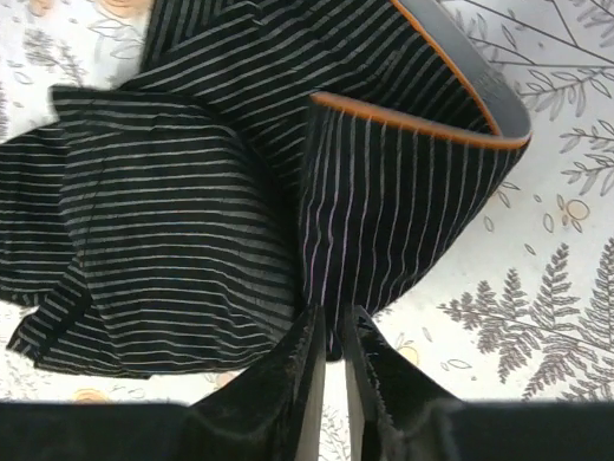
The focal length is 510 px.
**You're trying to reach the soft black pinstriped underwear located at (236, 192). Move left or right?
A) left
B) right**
A) left

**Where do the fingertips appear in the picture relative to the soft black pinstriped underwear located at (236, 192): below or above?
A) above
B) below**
B) below

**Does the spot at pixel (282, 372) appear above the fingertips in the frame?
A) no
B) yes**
A) no

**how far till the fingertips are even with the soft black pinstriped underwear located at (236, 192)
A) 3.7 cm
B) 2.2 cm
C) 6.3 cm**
C) 6.3 cm

